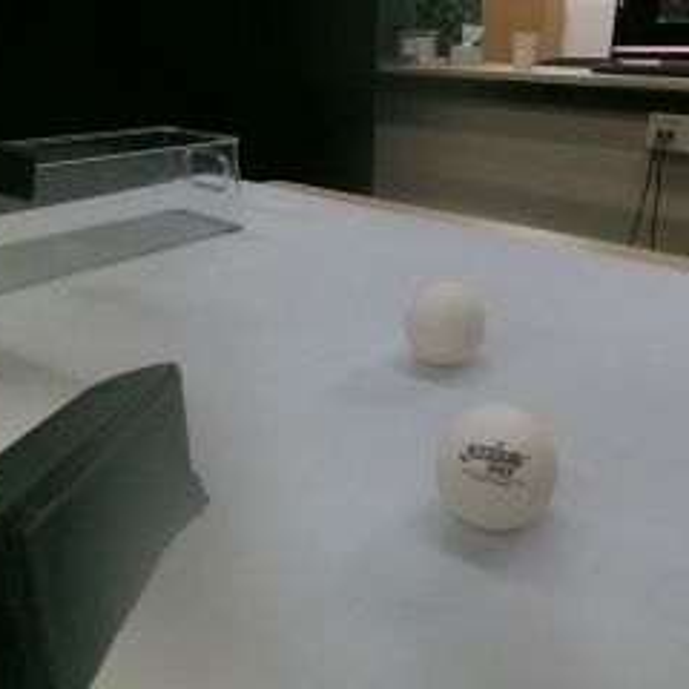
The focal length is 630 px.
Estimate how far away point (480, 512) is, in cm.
18.9
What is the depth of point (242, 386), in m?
0.29
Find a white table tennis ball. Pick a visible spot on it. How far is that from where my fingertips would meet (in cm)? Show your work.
Where the fingertips would meet: pixel (476, 380), depth ≈ 11.2 cm
White table tennis ball: pixel (498, 457), depth ≈ 18.5 cm
Ahead = object depth − fingertip depth = 18.5 − 11.2 = 7.3 cm
Right of the fingertips ≈ 1.2 cm
Down from the fingertips ≈ 2.7 cm
Straight-line distance = √(ahead² + right² + down²) = √(7.3² + 1.2² + 2.7²) = 7.9 cm
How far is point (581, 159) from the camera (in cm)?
157.5
